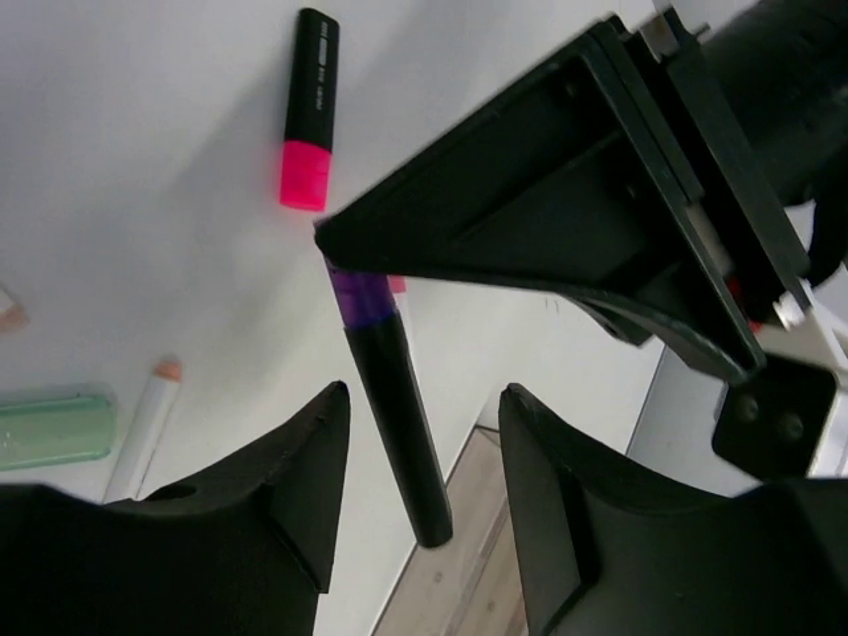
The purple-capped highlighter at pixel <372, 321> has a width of 1.4 centimeters.
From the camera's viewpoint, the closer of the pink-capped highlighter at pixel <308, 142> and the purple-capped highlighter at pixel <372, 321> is the purple-capped highlighter.
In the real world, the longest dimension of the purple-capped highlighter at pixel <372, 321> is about 8.4 centimeters.
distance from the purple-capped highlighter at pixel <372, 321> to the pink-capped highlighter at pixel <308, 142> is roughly 16.9 centimeters
